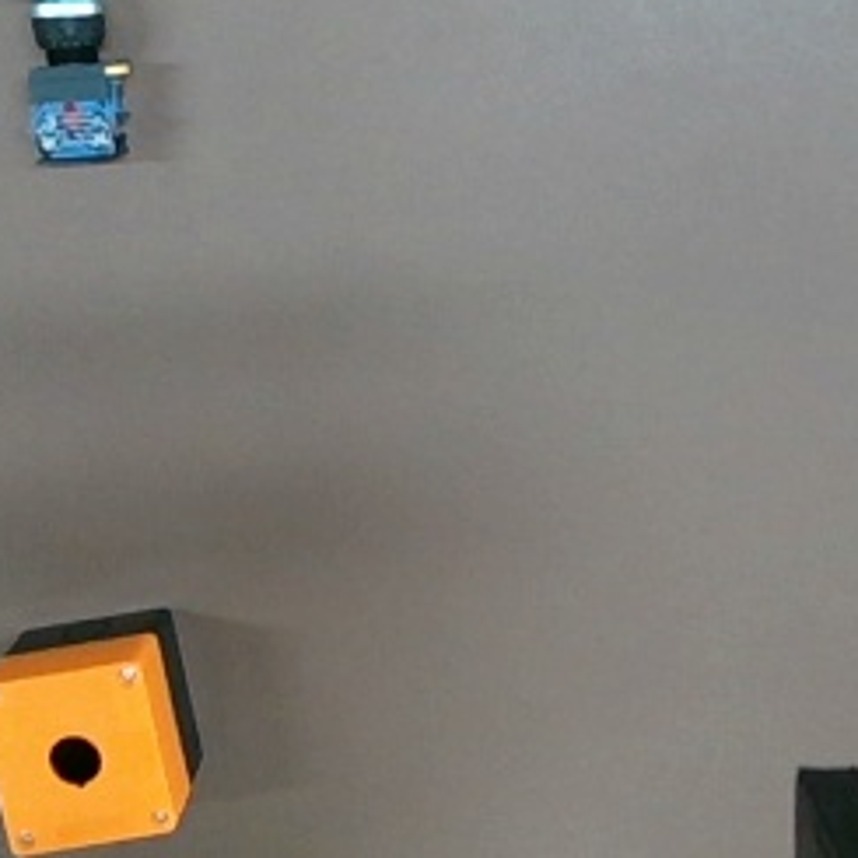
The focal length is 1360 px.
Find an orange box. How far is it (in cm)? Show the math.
Pixel: (85, 702)
Opposite edges: (68, 624), (108, 841)
Size in the image = √((108 - 68)² + (841 - 624)²) = 221 px
Physical size ≈ 9.7 cm
Depth = focal length · physical size / size in the image = 1360 · 9.7 / 221 = 59.7 cm
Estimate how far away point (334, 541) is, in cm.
62.2
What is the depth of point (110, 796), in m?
0.572
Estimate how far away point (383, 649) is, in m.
0.630
